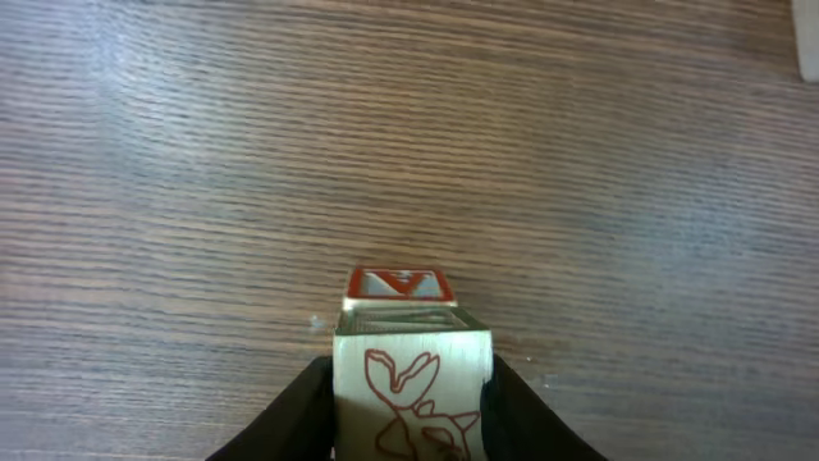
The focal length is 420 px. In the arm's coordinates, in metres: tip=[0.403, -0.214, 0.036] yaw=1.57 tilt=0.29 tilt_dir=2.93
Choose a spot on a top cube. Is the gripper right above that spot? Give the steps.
Top cube: pixel (412, 392)
Going straight down, the gripper lands at: (406, 378)
Offset right in the picture ≈ 0.001 m
Offset up in the picture ≈ 0.003 m
Picture right, in the arm's axes = (cos(yaw), sin(yaw)) = (cos(1.57), sin(1.57)) = (0.001, 1.000)
Picture up, in the arm's axes = (-sin(yaw), cos(yaw)) = (-1.000, 0.001)
Move = offset right × picture right + offset up × picture up = 0.001 × (0.001, 1.000) + 0.003 × (-1.000, 0.001) = (-0.003, 0.001) m
Goal = tip + move = (0.403, -0.214) + (-0.003, 0.001) = (0.400, -0.213) m
Distance to move = √((-0.003)² + 0.001²) = 0.003 m
Lined up (within 0.02 m)? 0.003 < 0.02, so yes
